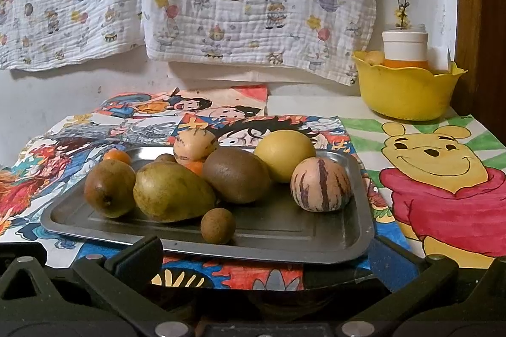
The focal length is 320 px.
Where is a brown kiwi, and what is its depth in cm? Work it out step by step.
Pixel: (236, 175)
Edge pixels: (216, 150), (259, 199)
Size in the image = √((259 - 216)² + (199 - 150)²) = 65 px
Real size ≈ 6.2 cm
Distance from the camera = focal length · real size / size in the image = 320 · 6.2 / 65 = 30.5 cm
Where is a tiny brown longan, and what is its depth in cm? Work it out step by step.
Pixel: (218, 225)
Edge pixels: (200, 226), (236, 226)
Size in the image = 236 - 200 = 36 px
Real size ≈ 2.7 cm
Distance from the camera = focal length · real size / size in the image = 320 · 2.7 / 36 = 24.0 cm
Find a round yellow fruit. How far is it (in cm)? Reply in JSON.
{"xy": [285, 155], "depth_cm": 30.7}
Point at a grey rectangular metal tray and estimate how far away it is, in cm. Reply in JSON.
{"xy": [304, 230], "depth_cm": 25.5}
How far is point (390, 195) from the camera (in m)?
0.298
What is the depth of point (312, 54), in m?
0.601
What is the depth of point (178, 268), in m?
0.219
